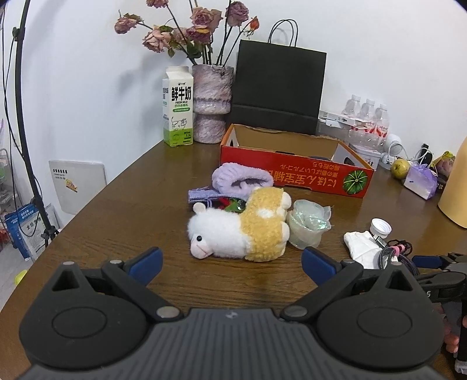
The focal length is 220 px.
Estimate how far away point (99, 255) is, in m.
0.23
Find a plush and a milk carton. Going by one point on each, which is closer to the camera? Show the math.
Plush: pixel (238, 231), depth ≈ 23.4 cm
Milk carton: pixel (178, 114), depth ≈ 57.0 cm
Depths: 23.4 < 57.0
Answer: plush
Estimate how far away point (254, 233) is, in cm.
22.9
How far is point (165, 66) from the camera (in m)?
0.65
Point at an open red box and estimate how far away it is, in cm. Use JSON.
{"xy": [294, 170], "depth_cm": 41.3}
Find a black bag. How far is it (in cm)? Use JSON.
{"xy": [278, 91], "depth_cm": 56.0}
